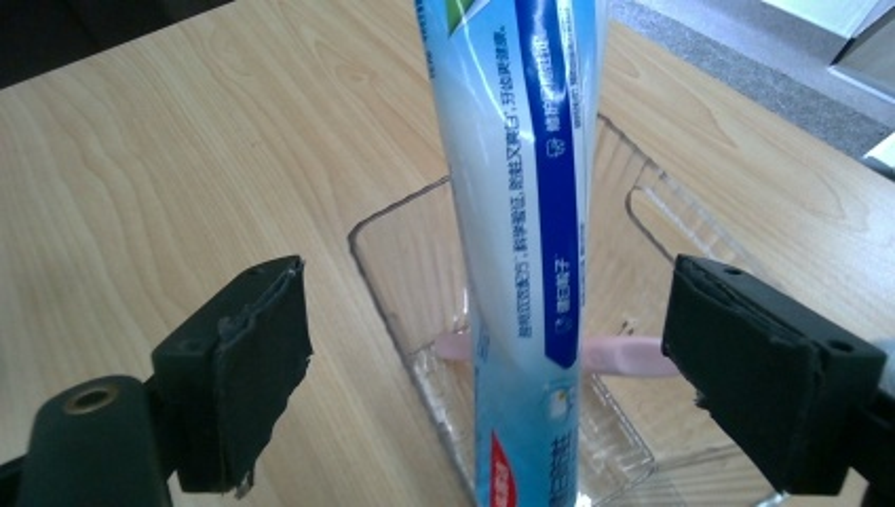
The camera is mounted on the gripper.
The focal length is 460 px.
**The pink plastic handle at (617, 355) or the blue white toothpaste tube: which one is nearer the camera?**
Of the two, the pink plastic handle at (617, 355) and the blue white toothpaste tube, the one nearest the camera is the blue white toothpaste tube.

